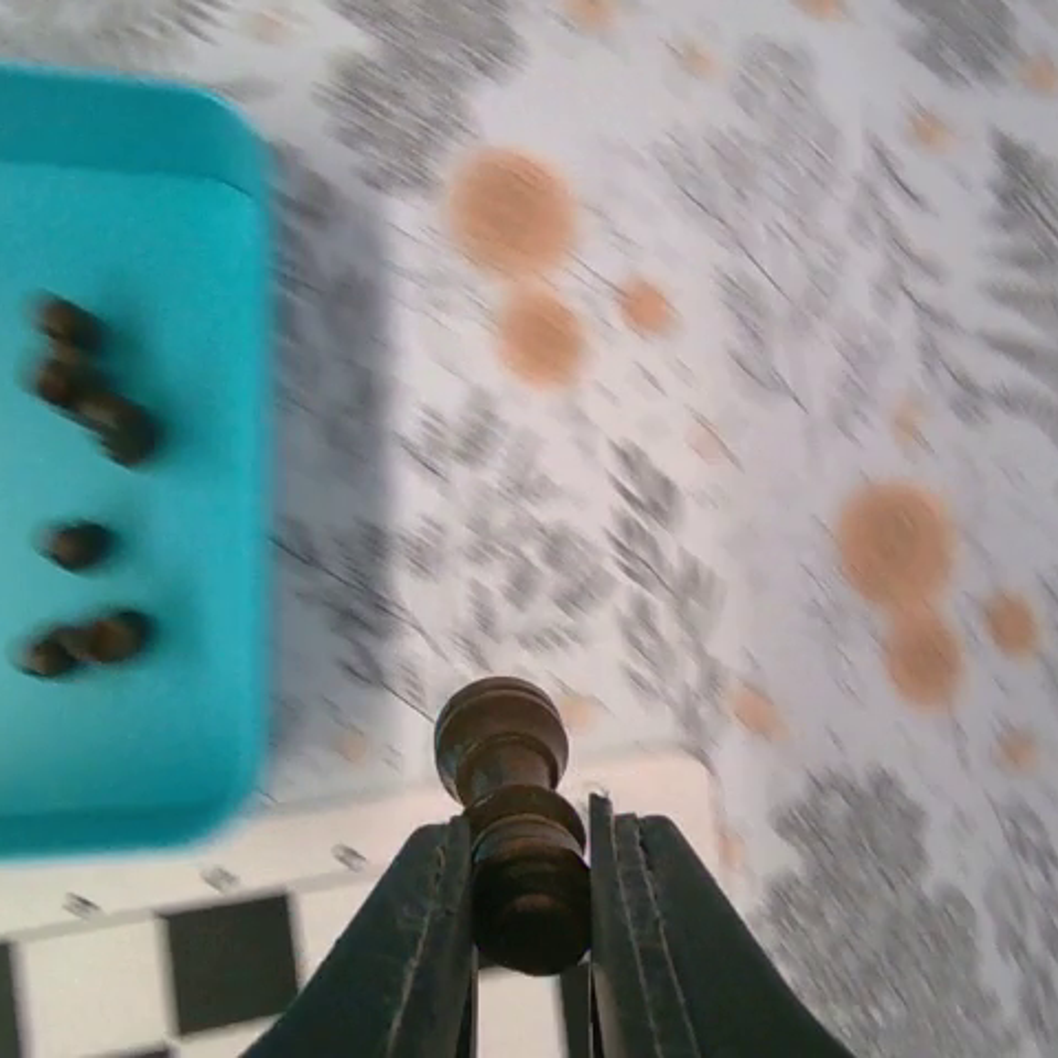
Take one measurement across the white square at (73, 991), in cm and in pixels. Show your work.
Real size: about 3.8 cm
Endpoints: (19, 998), (163, 982)
Size in the image = sqrt((163 - 19)^2 + (998 - 982)^2) = 145 px
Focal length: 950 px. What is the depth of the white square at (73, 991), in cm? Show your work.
Depth = focal length * real size / size in the image = 950 * 3.8 / 145 = 24.9 cm
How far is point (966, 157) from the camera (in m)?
0.35
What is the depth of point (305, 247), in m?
0.29
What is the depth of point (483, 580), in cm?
29.4
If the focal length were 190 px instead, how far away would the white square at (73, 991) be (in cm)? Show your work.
Depth = focal length * real size / size in the image = 190 * 3.8 / 145 = 5.0 cm
